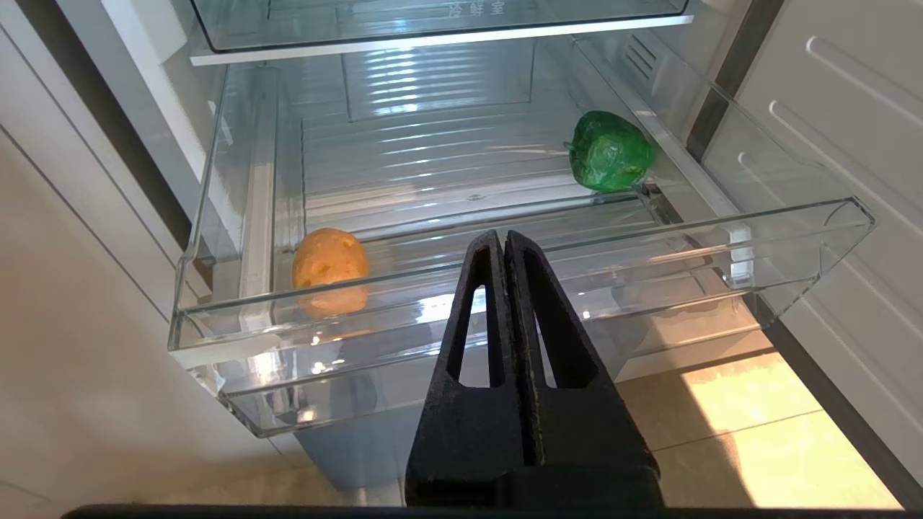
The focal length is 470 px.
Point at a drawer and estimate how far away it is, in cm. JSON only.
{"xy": [596, 252], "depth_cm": 29.4}
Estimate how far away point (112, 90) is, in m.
0.350
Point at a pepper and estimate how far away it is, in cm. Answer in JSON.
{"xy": [611, 151], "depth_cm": 46.0}
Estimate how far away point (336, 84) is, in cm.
56.9
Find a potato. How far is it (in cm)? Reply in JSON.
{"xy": [329, 260], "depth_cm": 36.2}
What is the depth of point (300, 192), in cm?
48.1
